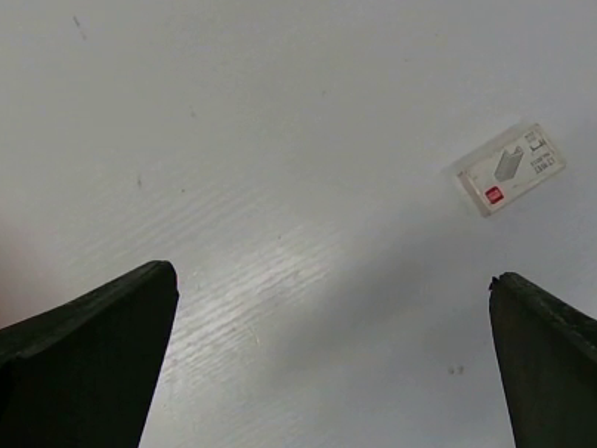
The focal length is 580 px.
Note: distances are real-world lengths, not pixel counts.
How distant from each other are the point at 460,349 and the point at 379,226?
84 mm

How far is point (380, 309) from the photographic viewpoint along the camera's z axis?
330mm

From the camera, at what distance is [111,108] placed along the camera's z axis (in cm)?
35.1

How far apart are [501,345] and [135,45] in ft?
0.973

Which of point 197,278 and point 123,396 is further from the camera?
point 197,278

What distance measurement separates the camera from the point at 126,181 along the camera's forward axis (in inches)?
13.60

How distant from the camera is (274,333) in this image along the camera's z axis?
332mm

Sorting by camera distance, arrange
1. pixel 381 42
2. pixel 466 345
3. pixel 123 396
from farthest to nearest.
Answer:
pixel 381 42
pixel 466 345
pixel 123 396

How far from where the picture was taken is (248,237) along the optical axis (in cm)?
33.8

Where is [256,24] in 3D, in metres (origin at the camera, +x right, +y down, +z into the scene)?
(-0.025, -0.121, 0.353)

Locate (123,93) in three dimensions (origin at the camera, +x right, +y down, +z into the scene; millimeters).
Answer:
(-103, -77, 352)

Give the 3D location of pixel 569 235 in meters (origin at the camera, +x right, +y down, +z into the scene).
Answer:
(0.160, 0.007, 0.329)

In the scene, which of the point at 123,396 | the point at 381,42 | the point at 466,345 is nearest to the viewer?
the point at 123,396

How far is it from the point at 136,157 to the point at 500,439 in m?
0.264

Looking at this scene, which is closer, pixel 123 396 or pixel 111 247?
pixel 123 396

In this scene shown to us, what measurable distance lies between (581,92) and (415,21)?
0.110 m

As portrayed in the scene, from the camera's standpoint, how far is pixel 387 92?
13.55 inches

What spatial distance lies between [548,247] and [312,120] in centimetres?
15.8

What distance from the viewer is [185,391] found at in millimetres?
331

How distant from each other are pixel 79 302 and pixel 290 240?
0.723 ft

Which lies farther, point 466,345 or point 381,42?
point 381,42

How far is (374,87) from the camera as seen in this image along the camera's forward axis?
345mm

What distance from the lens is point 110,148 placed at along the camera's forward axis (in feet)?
1.142
